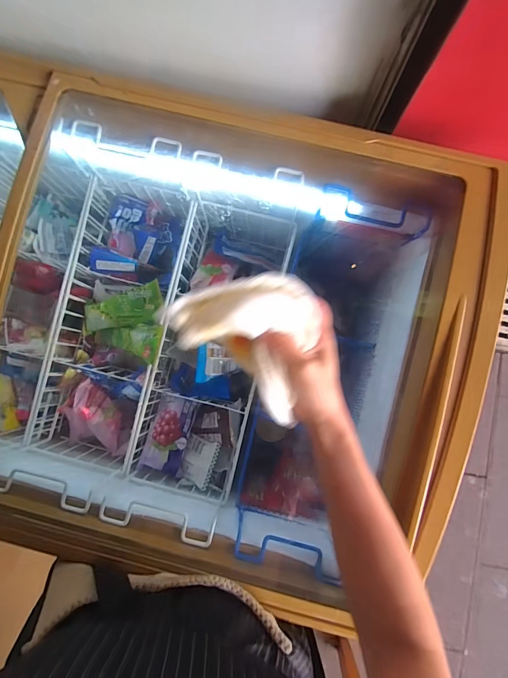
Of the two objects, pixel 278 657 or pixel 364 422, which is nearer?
pixel 278 657

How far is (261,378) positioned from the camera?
0.324 metres

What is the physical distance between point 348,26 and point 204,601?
72.6 cm

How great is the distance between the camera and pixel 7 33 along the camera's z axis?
597 mm

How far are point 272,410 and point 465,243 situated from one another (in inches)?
13.13

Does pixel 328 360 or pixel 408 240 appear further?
pixel 408 240

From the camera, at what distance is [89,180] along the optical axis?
23.72 inches

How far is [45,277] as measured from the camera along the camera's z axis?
2.301 ft

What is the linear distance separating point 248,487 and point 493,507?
42.19 inches

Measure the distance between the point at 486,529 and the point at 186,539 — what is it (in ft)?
4.004

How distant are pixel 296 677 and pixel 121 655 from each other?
0.205 metres

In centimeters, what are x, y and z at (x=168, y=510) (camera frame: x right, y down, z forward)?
(-13.3, 26.5, 51.8)

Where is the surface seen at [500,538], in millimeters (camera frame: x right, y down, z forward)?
(876, 708, 1192)

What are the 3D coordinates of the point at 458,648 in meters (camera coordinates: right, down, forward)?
(0.720, 1.086, 1.180)

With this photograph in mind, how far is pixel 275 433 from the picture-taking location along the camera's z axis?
2.753 feet

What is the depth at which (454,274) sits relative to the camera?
1.398 feet

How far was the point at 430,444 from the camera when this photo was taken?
1.352 feet

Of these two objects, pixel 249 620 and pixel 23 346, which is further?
pixel 23 346

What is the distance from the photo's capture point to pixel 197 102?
51.4 centimetres

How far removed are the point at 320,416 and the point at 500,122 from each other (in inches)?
19.25

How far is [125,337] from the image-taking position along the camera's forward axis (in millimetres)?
632

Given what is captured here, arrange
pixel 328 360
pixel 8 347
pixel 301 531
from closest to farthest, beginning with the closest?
pixel 328 360 → pixel 301 531 → pixel 8 347

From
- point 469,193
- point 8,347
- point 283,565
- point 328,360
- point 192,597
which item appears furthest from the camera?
point 8,347
